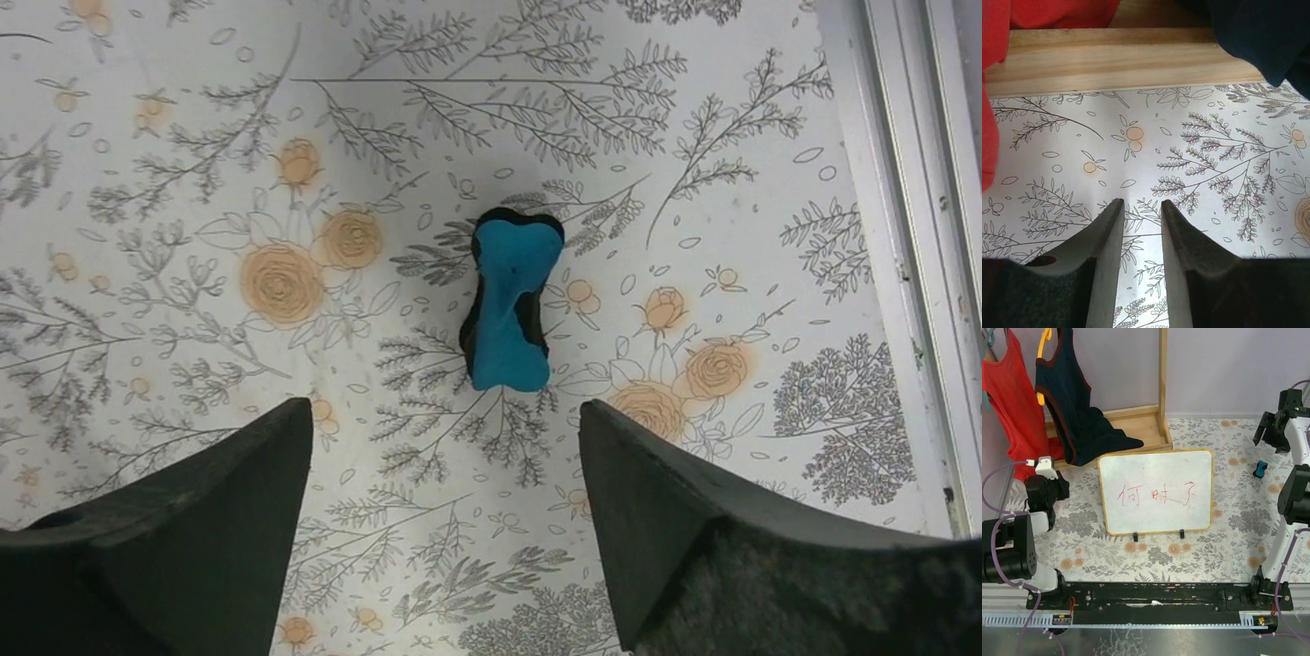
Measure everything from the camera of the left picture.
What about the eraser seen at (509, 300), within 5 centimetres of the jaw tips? No
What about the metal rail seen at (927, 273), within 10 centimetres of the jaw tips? No
